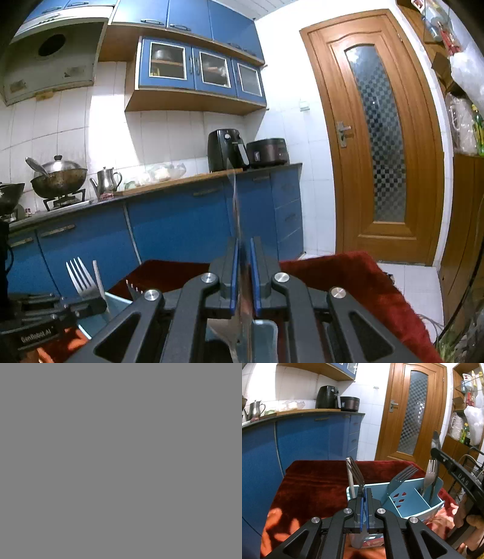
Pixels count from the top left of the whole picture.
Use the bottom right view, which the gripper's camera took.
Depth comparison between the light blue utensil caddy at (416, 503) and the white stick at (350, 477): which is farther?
The light blue utensil caddy
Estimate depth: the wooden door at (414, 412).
1161 mm
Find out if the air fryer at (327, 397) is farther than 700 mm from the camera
Yep
